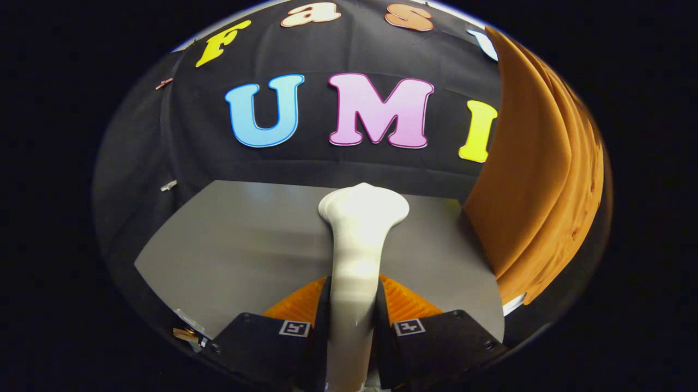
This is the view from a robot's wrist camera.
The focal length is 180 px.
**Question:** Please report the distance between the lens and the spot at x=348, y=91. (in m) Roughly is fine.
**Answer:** around 0.46 m

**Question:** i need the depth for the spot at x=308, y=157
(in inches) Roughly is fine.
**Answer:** around 24 in

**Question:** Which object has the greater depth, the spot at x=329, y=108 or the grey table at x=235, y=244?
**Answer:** the spot at x=329, y=108

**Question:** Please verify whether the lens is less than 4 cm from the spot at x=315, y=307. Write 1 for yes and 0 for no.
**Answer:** 0

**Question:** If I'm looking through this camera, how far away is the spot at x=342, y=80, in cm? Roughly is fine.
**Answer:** around 44 cm

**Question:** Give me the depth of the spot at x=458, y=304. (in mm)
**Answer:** around 129 mm

